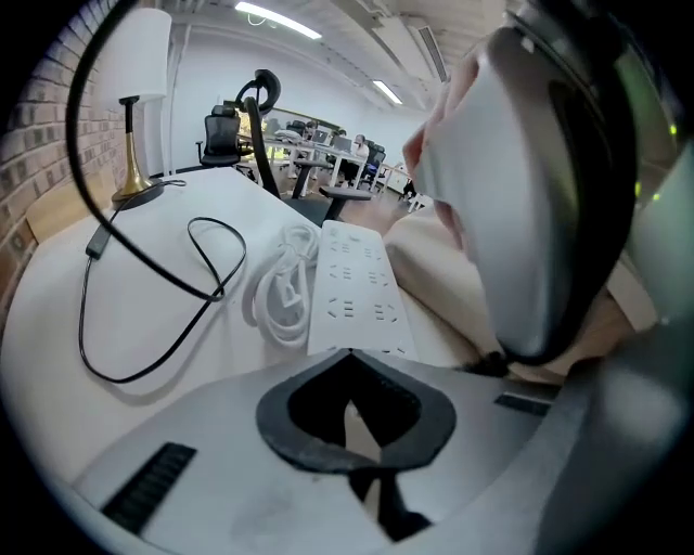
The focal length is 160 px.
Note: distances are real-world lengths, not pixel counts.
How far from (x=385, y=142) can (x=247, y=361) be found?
16.006 feet

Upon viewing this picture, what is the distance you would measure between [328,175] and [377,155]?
1.26m

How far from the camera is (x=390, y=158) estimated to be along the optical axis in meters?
3.62

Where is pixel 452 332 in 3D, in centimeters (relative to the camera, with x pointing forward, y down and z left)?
(19.2, 8.2, -14.2)

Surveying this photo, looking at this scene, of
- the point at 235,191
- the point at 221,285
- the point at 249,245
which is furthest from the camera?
the point at 235,191

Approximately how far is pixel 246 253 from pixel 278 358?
0.13 m

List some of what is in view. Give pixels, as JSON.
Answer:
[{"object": "white table", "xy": [152, 314]}, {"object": "power strip", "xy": [354, 284]}, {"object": "brass lamp", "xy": [135, 163]}]

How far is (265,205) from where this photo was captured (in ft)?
0.94

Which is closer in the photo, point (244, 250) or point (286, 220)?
point (244, 250)

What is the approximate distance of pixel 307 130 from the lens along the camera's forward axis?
2590 millimetres

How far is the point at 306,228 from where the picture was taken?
251mm

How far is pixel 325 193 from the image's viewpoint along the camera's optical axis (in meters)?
0.63

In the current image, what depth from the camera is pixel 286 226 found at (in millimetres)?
251

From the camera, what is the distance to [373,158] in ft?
10.80

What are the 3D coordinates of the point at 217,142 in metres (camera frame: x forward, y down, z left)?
(1.544, -1.811, 1.820)

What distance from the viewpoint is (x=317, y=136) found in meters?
2.59

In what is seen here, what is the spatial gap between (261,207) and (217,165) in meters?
2.47

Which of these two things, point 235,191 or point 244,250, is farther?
point 235,191
